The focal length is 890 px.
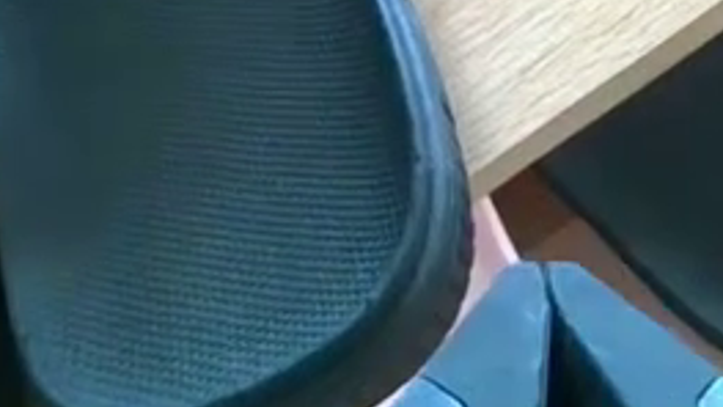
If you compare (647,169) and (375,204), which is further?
(647,169)

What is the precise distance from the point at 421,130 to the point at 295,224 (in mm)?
24

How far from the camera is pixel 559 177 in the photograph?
0.28m

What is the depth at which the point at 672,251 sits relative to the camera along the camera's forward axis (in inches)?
10.16

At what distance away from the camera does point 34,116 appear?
0.534 feet

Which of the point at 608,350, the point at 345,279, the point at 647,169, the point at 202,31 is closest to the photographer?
the point at 608,350

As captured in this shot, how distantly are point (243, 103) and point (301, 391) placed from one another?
4.8 centimetres

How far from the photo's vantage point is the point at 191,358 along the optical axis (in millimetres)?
138

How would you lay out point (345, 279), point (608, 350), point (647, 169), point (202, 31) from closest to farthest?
point (608, 350)
point (345, 279)
point (202, 31)
point (647, 169)

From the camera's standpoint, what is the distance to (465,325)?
8.6cm

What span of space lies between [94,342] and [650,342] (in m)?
0.09

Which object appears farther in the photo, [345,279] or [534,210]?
[534,210]

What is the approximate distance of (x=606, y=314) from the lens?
0.09 meters

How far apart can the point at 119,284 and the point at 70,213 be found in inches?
0.66

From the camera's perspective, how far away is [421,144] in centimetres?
13.5

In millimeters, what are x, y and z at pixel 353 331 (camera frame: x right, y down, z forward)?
(-1, 18, 130)

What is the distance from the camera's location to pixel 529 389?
0.07 meters

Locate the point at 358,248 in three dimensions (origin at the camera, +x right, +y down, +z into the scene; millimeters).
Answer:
(0, 7, 134)

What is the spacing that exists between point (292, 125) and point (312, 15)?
2.0 centimetres

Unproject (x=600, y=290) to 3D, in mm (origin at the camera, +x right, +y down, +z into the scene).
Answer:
(25, 9, 93)

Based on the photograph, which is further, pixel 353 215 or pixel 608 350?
pixel 353 215

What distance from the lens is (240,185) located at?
5.70 inches

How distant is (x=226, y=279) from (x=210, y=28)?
45 mm
